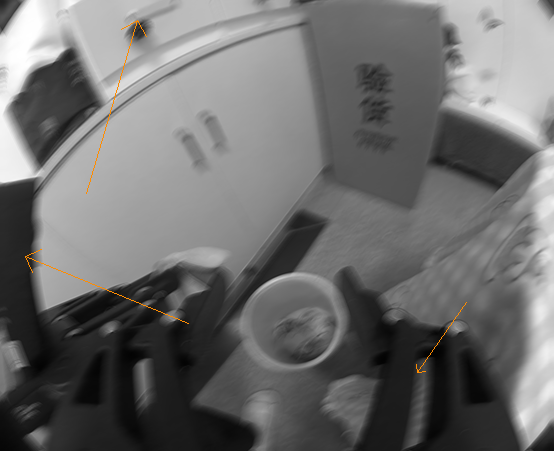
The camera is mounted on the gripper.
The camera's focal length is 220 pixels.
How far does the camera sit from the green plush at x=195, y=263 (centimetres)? roughly 19.3 cm
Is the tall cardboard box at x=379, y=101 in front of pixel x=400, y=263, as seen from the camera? yep
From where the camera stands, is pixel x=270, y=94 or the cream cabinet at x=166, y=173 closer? the cream cabinet at x=166, y=173
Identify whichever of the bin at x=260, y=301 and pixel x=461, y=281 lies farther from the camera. the bin at x=260, y=301
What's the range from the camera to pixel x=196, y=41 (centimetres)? roughly 41.1 cm
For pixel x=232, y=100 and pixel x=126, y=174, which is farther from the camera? pixel x=232, y=100
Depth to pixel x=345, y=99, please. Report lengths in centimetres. roughly 66.6 cm
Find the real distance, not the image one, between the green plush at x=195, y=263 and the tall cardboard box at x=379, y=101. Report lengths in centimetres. roughly 71.9 cm
